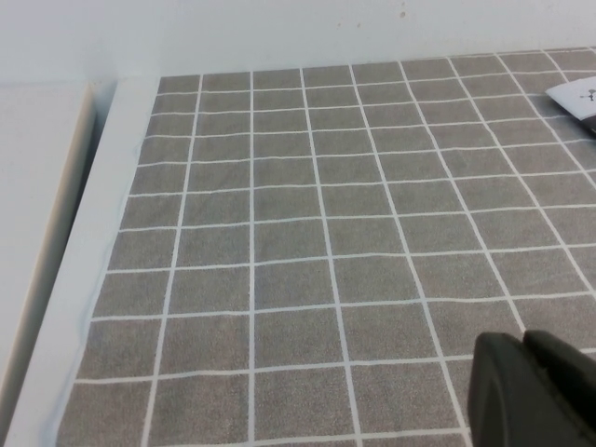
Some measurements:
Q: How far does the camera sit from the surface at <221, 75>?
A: 58 centimetres.
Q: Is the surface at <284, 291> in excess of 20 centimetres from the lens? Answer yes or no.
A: Yes.
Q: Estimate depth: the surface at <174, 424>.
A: 27 centimetres.
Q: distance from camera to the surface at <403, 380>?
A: 29 centimetres.
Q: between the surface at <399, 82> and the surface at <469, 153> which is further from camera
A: The surface at <399, 82>.
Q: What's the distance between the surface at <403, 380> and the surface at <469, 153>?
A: 24 centimetres.
